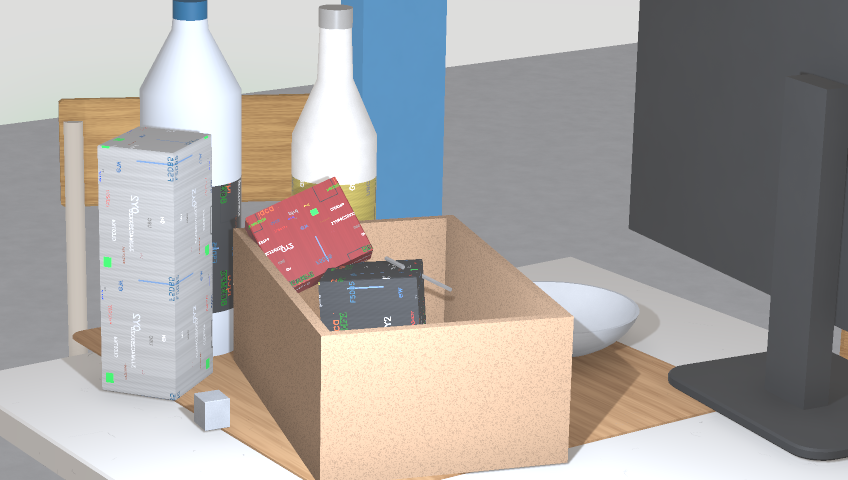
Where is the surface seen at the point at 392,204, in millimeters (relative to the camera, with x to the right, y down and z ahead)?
(-65, -73, 4537)

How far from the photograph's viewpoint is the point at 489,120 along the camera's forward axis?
6.918 meters

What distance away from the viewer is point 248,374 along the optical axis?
1.890 meters

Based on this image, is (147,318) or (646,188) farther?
(646,188)

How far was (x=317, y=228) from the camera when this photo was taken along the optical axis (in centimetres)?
187.0

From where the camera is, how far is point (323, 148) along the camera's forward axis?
6.353 ft

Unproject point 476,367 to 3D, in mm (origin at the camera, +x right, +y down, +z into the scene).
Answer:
(40, 97, 1684)

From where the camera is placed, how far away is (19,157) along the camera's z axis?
633.4 cm

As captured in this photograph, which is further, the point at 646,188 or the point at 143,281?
the point at 646,188

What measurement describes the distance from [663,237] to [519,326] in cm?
38.8

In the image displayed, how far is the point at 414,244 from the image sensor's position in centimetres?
195.8

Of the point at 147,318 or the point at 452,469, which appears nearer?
the point at 452,469

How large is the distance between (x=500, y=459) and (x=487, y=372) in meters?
0.073

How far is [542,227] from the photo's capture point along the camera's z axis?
574.1 centimetres

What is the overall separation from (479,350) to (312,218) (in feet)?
0.840

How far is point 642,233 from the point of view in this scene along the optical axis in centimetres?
206.9

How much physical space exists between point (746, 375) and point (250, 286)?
0.433 meters
